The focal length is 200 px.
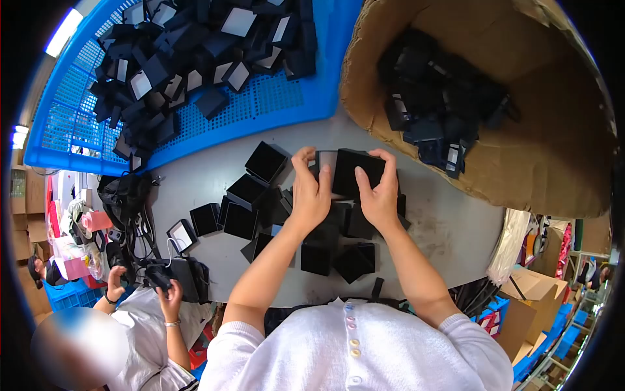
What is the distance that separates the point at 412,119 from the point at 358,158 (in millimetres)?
305

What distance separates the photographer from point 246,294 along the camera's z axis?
310mm

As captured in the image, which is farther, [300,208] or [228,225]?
[228,225]

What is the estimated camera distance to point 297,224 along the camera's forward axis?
314 mm

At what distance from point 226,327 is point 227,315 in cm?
4.5

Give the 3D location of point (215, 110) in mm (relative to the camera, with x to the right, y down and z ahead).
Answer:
(-322, -273, 514)

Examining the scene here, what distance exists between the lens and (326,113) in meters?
0.549

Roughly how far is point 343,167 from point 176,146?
0.570m

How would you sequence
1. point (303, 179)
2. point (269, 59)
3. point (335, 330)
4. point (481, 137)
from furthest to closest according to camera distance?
point (481, 137) → point (269, 59) → point (303, 179) → point (335, 330)

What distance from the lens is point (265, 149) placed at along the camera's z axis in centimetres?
52.2

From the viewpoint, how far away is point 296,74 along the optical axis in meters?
0.505

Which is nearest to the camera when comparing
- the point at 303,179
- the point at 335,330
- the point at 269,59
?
the point at 335,330

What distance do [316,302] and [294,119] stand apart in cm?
56.4

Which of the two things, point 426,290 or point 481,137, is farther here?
point 481,137

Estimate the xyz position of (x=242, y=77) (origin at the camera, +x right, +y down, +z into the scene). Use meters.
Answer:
(-0.250, -0.389, 0.523)

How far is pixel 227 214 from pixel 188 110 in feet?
1.366

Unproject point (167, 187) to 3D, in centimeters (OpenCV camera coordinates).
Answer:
(-53.8, -4.3, 55.4)

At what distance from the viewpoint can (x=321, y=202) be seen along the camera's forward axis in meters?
0.311

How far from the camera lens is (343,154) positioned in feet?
1.090

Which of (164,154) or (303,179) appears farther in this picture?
(164,154)

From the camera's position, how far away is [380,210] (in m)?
0.310

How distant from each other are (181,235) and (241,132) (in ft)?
1.276

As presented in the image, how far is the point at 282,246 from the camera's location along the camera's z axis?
12.40 inches
